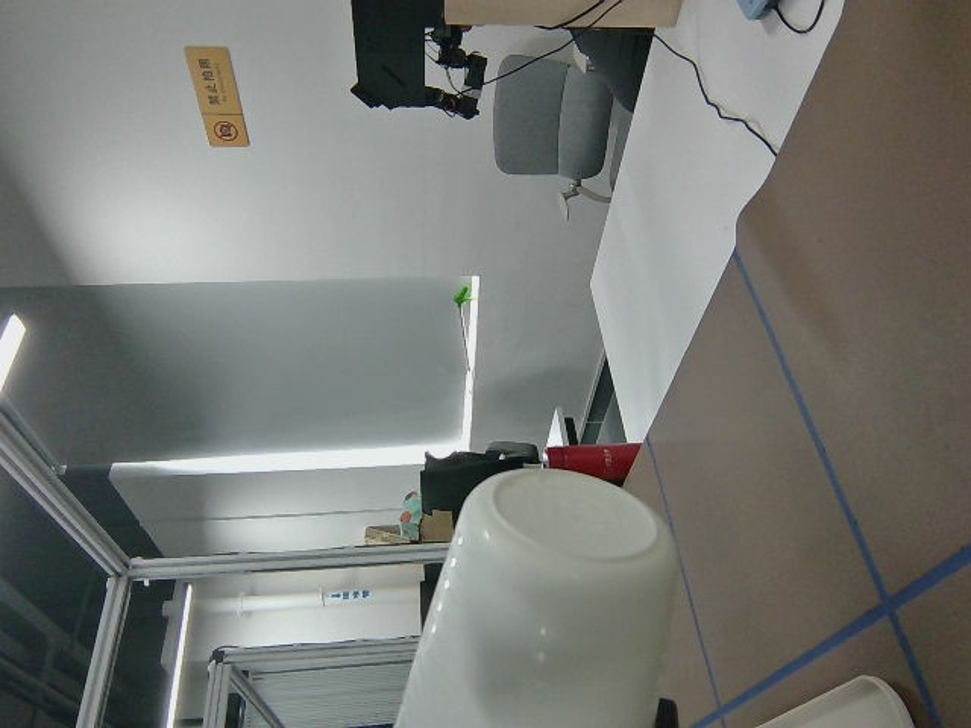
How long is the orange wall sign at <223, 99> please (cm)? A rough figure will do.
approx. 38 centimetres
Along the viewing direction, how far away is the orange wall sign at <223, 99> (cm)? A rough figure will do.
approx. 260 centimetres
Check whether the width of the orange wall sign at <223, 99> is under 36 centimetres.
yes
